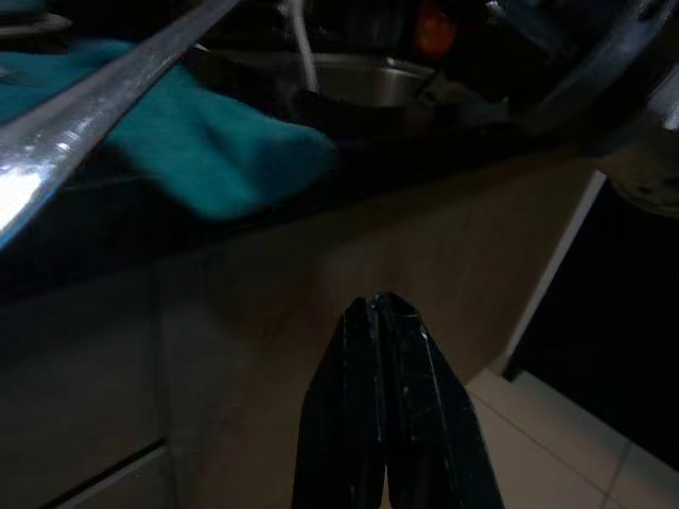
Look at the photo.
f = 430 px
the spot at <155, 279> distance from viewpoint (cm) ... 28.0
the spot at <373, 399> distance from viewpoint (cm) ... 7.3
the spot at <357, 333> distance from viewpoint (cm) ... 8.6
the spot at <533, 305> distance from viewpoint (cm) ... 113.7
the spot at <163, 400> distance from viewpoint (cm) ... 35.2
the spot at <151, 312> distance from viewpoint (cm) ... 29.4
